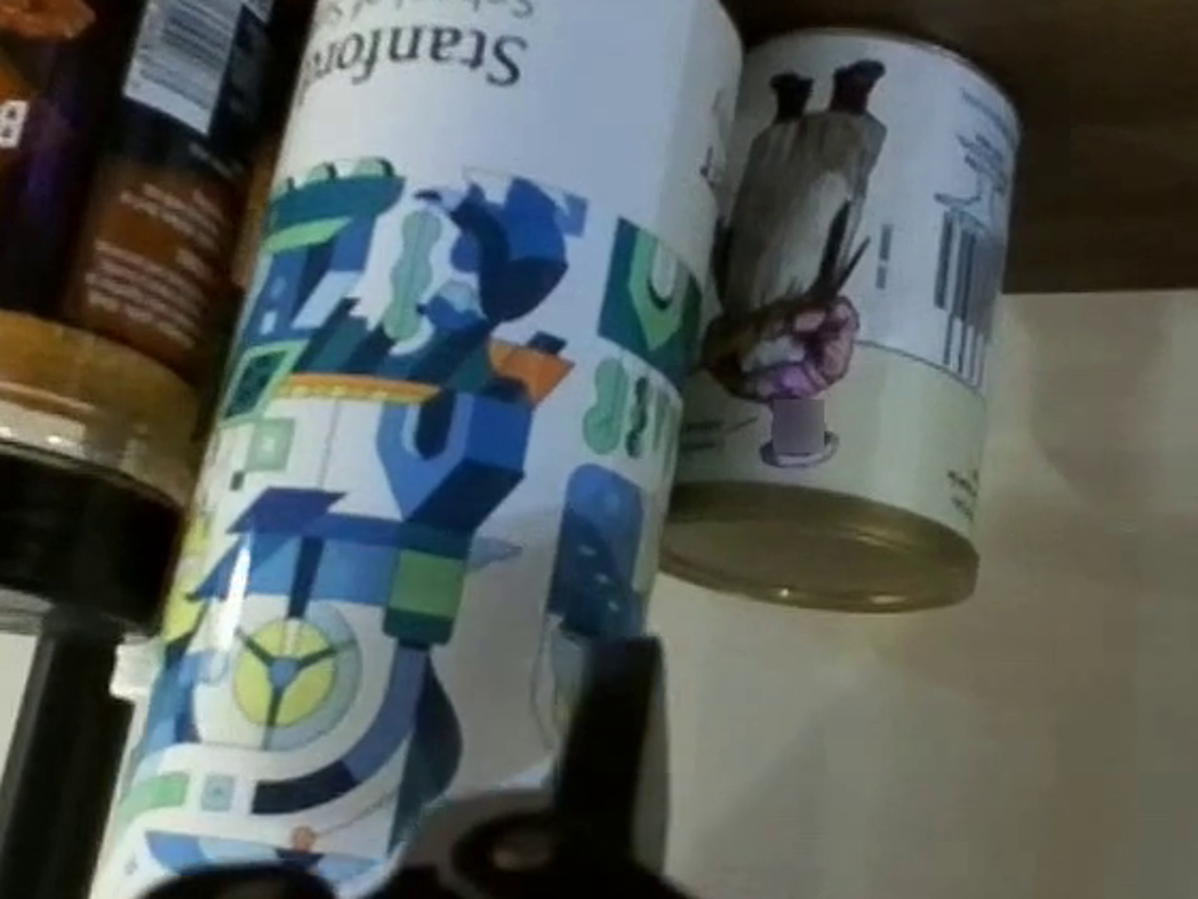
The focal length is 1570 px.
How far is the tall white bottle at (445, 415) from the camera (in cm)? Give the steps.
Real span ≈ 7.1 cm
Endpoints: (229, 362), (670, 471)
Span in the image = √((670 − 229)² + (471 − 362)²) = 454 px
Depth = focal length × real span ÷ span in the image = 1570 × 7.1 ÷ 454 = 24.6 cm
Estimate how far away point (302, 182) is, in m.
0.250
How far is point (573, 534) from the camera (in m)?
0.240
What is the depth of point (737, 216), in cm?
30.2
